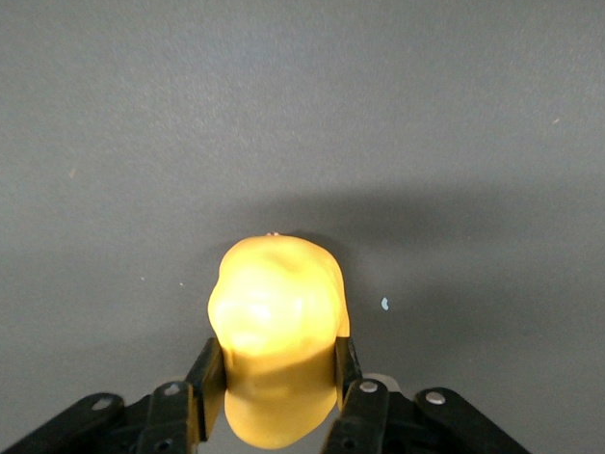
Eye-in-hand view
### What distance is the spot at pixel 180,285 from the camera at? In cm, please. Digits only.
19.6

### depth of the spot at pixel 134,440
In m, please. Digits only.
0.104

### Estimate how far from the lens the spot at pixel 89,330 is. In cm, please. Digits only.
20.0

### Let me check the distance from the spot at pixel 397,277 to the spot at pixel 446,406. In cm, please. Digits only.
9.4

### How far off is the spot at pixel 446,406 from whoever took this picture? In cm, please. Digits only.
10.3

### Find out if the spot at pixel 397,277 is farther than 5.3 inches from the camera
Yes

